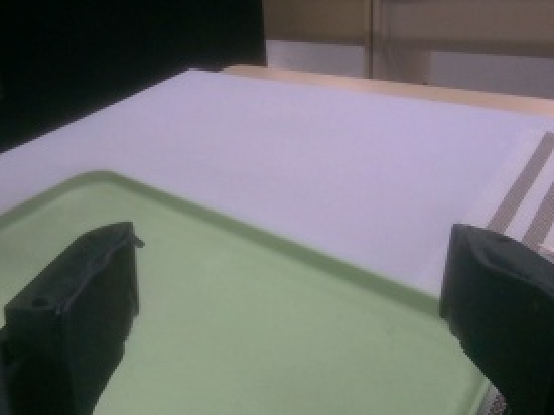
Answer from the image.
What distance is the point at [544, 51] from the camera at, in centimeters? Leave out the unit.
129.0
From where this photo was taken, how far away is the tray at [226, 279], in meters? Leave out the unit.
0.282
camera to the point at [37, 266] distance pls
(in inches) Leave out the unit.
12.3
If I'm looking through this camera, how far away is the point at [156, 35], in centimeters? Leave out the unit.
108.5
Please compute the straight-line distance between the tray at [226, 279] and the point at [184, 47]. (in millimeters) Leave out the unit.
1031
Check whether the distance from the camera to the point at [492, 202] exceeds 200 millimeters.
yes
